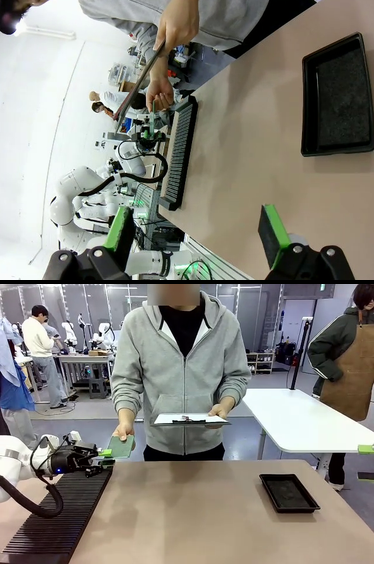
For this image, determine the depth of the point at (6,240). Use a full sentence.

The camera sees the point at (6,240) at a depth of 3.84 metres.

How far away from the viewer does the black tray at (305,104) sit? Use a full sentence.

The depth of the black tray at (305,104) is 0.35 metres.

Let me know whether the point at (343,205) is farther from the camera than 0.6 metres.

No

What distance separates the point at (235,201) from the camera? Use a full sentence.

From where the picture was taken, the point at (235,201) is about 0.54 metres away.

